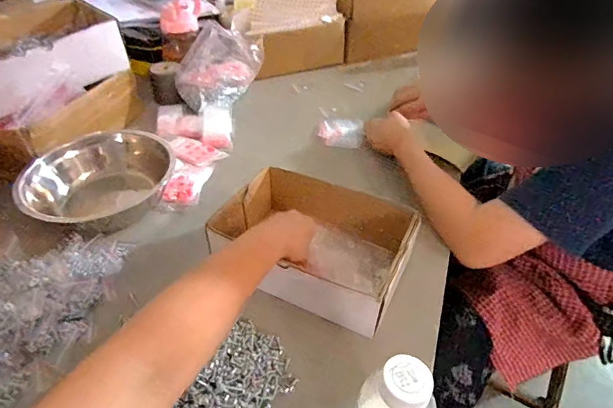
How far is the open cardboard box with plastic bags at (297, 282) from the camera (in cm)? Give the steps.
Edges: (212, 215), (393, 295)
Physical span ≈ 29.2 cm
Span in pixels = √((393 - 212)² + (295 - 215)²) = 198 px
Focal length ≈ 410 px
Depth = focal length · physical span / span in pixels = 410 · 29.2 / 198 = 60.5 cm
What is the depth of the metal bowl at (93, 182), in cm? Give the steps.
Edges: (21, 212), (173, 151)
Physical span ≈ 28.7 cm
Span in pixels = √((173 - 21)² + (212 - 151)²) = 164 px
Depth = focal length · physical span / span in pixels = 410 · 28.7 / 164 = 71.8 cm
